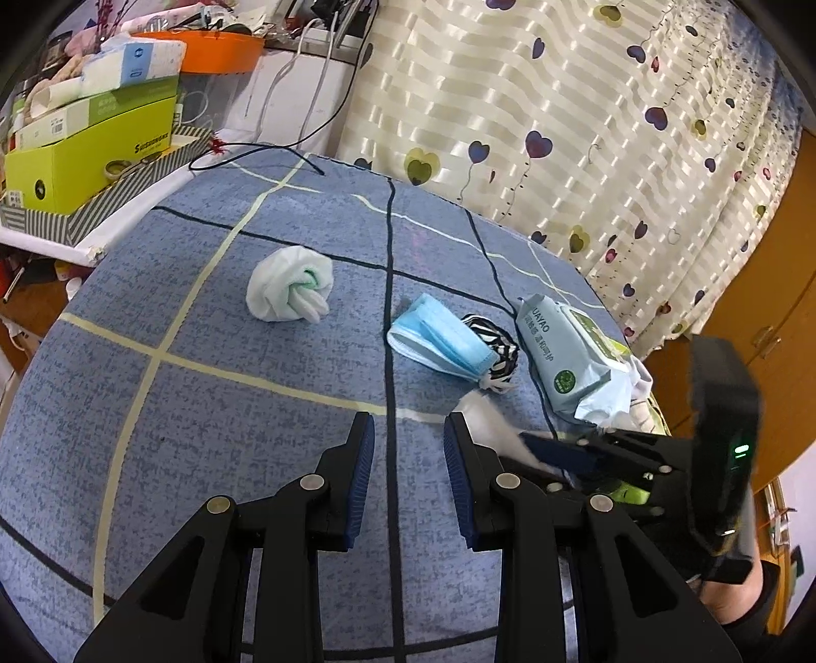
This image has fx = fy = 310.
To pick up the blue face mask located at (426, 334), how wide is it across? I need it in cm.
The blue face mask located at (426, 334): about 4.6 centimetres.
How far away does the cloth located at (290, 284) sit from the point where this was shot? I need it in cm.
Roughly 19.9 centimetres from the viewpoint.
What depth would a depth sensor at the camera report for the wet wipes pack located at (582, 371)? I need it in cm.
27.2 centimetres.
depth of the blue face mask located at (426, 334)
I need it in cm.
Maybe 25.3 centimetres.
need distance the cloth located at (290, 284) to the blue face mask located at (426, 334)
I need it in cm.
Best guess: 11.4 centimetres.
